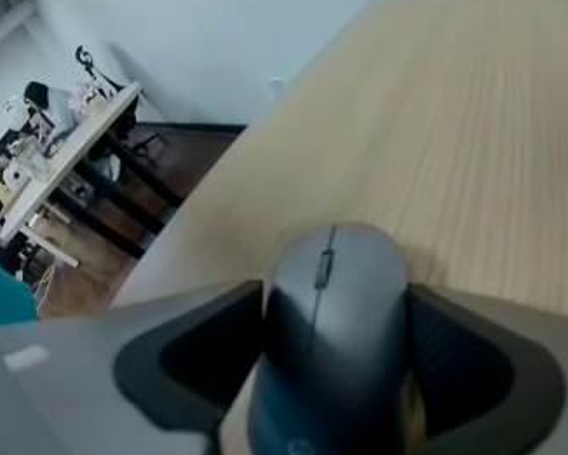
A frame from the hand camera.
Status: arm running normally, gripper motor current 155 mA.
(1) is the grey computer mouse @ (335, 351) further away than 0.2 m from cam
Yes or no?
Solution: no
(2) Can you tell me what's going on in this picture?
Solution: A gripper is holding a dark grey computer mouse over a light wooden table, with a cluttered desk in the background.
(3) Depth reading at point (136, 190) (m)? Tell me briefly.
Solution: Maybe 2.32 m.
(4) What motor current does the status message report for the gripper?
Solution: The gripper motor current is 155 mA.
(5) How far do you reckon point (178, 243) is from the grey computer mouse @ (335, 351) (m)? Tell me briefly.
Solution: roughly 0.17 m
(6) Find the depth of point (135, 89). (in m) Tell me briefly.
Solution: Maybe 1.05 m.
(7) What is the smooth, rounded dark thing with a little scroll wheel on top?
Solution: It is a computer mouse.
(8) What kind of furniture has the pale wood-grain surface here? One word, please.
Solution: Table
